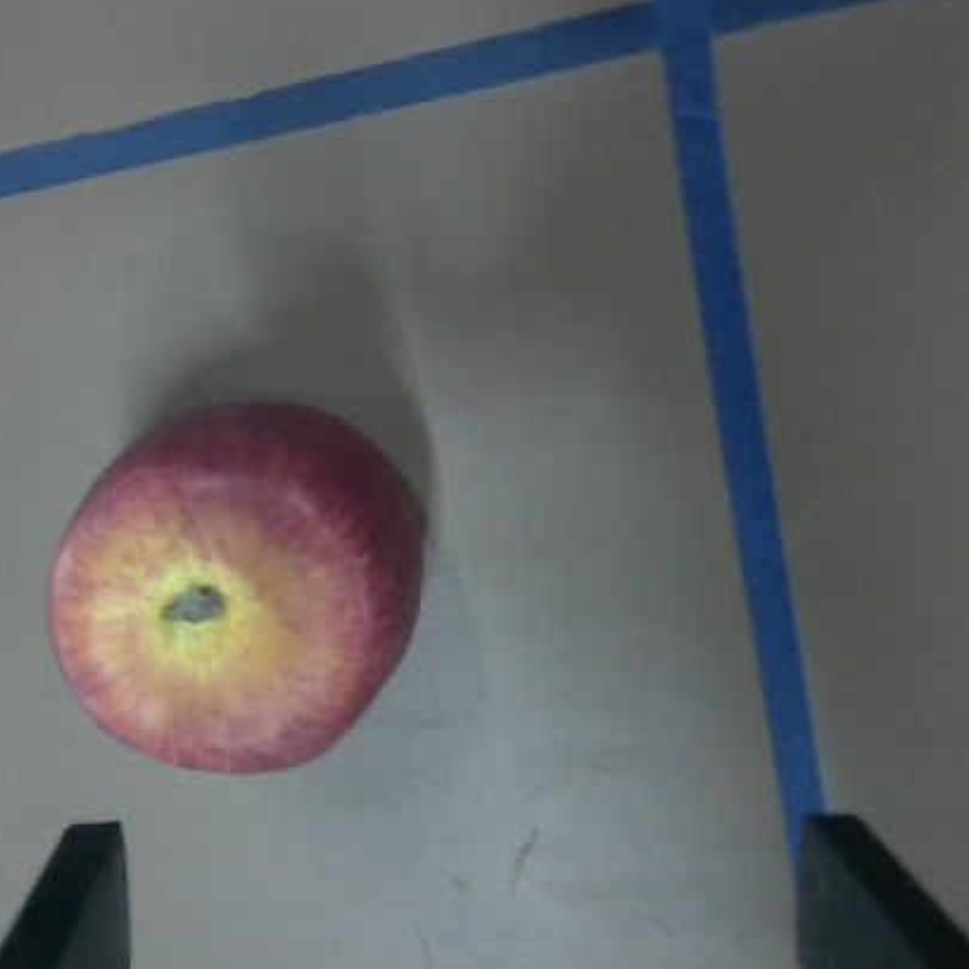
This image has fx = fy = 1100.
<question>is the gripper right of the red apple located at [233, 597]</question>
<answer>Yes</answer>
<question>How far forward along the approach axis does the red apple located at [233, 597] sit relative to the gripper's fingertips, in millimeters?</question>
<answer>~46mm</answer>
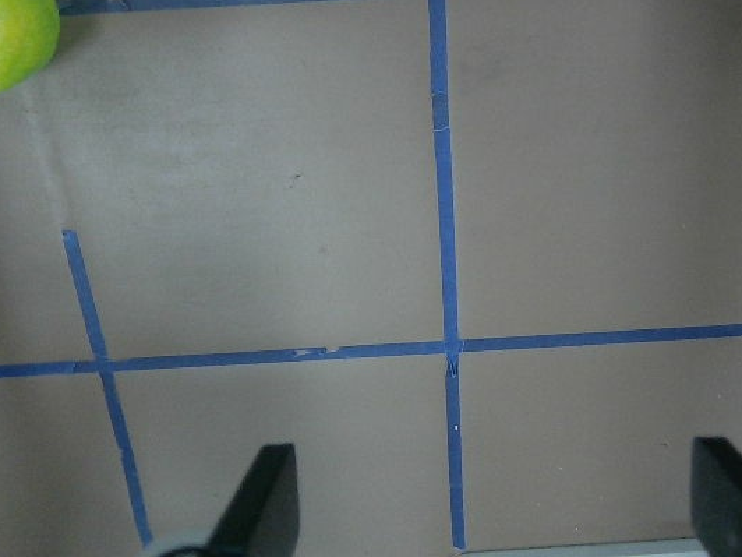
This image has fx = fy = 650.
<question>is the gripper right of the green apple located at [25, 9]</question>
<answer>Yes</answer>
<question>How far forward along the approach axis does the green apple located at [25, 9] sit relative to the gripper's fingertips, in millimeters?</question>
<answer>~182mm</answer>
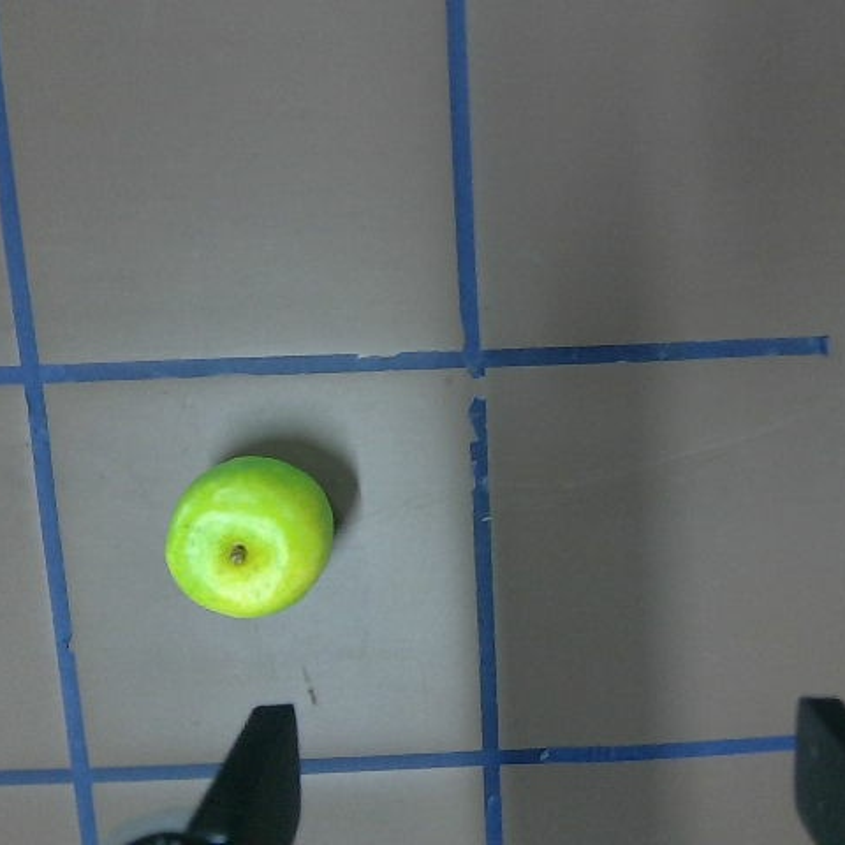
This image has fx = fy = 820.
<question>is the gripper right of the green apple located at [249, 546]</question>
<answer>Yes</answer>
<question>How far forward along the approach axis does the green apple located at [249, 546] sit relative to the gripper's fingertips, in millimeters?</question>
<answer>~230mm</answer>
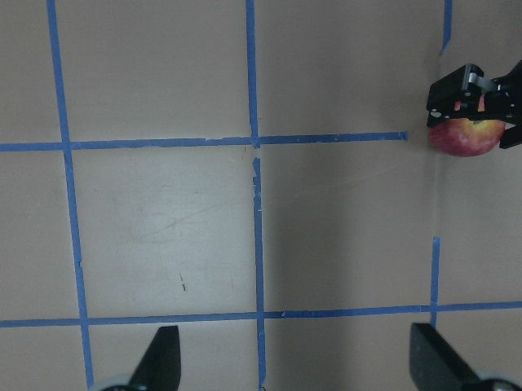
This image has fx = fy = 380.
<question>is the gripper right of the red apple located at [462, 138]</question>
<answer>No</answer>
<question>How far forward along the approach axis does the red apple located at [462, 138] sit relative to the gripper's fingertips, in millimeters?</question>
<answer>~277mm</answer>
